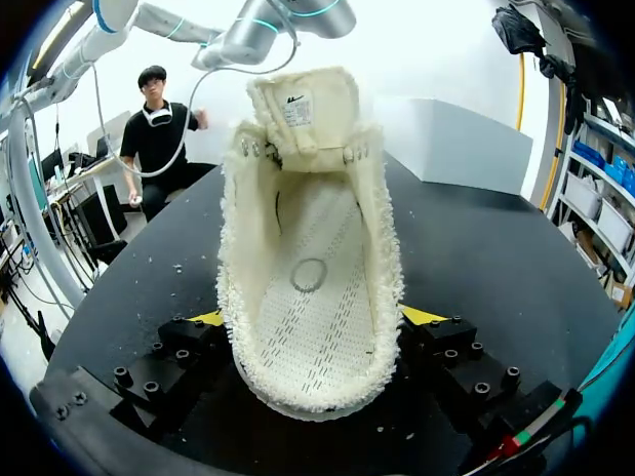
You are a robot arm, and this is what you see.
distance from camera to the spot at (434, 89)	115.3 centimeters
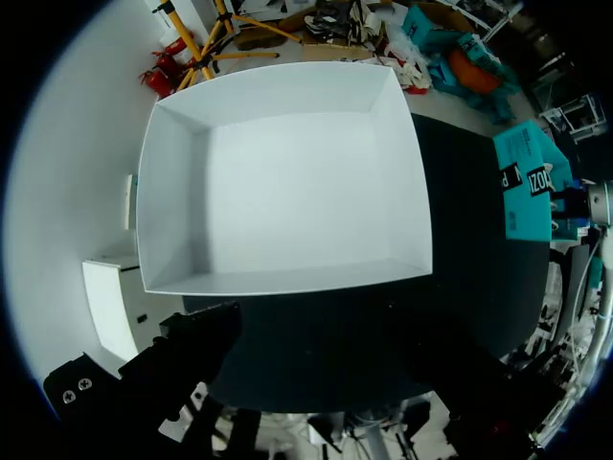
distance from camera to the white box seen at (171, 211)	27.9 centimeters
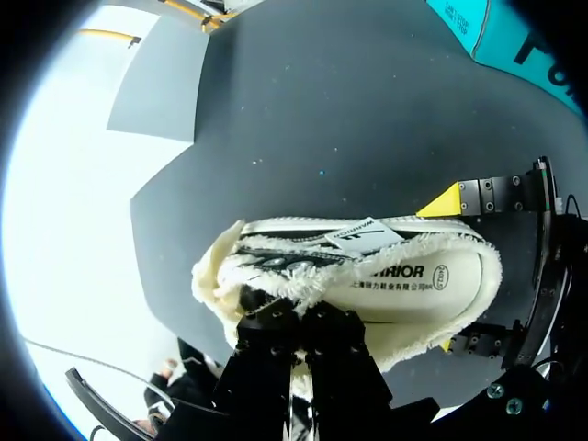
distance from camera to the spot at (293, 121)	16.5 centimeters
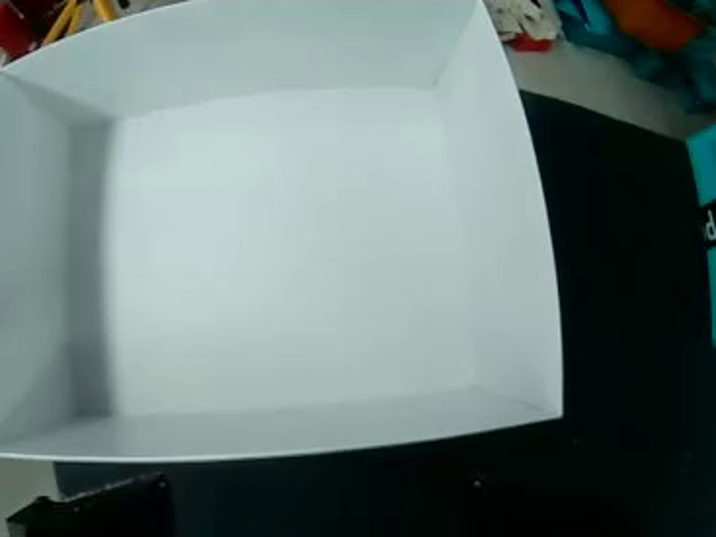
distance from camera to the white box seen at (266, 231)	34.5 centimeters
